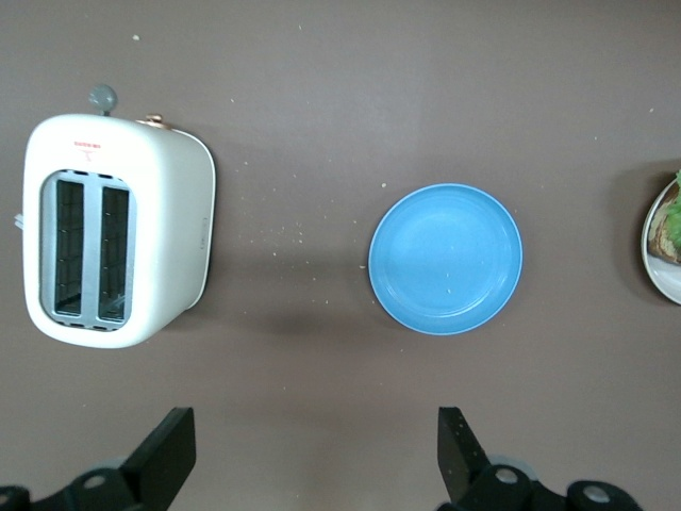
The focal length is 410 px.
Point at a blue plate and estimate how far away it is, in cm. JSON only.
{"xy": [445, 252], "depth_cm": 54.5}
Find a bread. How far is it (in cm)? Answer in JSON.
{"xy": [661, 247], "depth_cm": 52.5}
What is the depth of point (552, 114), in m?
0.518
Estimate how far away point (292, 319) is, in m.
0.568
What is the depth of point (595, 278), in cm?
56.0
